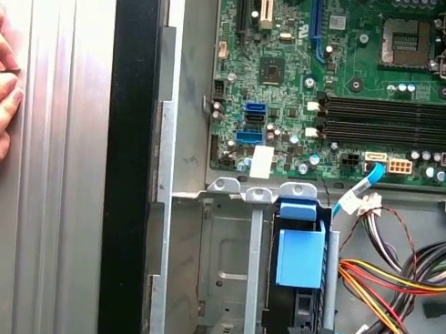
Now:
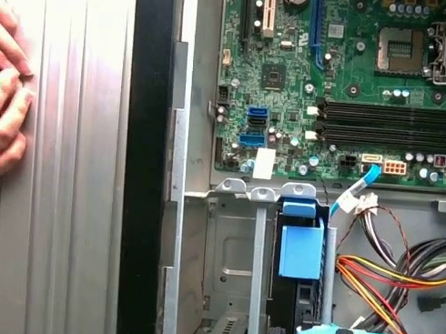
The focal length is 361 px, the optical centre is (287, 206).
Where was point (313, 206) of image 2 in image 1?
[313, 207]
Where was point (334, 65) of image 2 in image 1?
[336, 58]
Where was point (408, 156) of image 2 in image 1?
[414, 155]
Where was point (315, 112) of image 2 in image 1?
[316, 108]
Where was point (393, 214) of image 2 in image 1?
[398, 215]
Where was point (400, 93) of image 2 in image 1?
[406, 87]
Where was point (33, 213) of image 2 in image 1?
[20, 214]
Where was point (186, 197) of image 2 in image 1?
[174, 198]
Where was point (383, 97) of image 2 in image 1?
[388, 92]
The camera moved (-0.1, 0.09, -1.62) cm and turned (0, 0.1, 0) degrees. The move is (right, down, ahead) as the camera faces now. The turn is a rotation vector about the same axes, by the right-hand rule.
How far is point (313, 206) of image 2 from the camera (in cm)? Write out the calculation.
Match in image 1: (313, 207)
Lens distortion: small
Corrected for the turn = (313, 207) rotated by (0, -0.1, 0) degrees = (312, 207)
Shift in x = 312 - 313 = -1 px, too small to triangulate
Estimated depth ≈ 17.8 cm
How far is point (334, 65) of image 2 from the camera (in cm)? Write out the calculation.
Match in image 1: (336, 58)
Lens distortion: small
Corrected for the turn = (336, 58) rotated by (0, -0.1, 0) degrees = (335, 58)
Shift in y = 58 - 65 = -7 px, too small to triangulate
Estimated depth ≈ 31.8 cm
